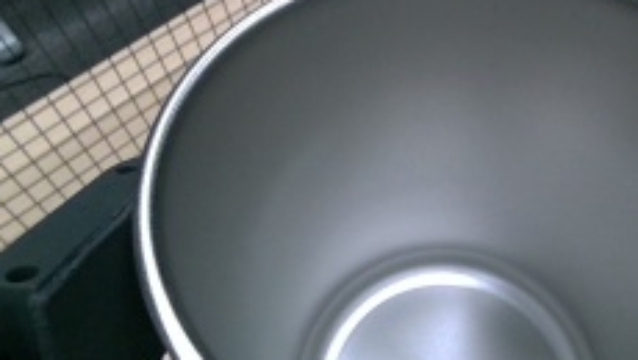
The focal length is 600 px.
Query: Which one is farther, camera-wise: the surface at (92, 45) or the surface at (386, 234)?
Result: surface at (92, 45)
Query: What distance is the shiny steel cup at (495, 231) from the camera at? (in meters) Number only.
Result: 0.120
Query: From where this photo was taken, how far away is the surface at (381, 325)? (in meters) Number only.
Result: 0.122
